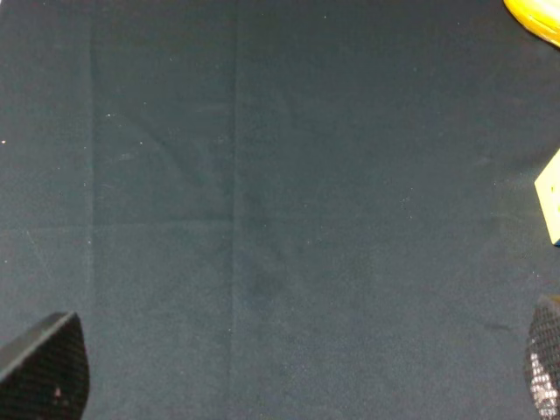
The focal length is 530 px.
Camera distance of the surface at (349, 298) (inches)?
about 14.4 in

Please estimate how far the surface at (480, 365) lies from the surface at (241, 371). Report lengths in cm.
about 15.3 cm

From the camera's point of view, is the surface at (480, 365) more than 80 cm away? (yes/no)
no

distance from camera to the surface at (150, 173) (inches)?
about 16.4 in

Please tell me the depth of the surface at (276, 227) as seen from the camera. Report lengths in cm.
about 39.3 cm

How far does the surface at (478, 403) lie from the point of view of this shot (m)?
about 0.332 m

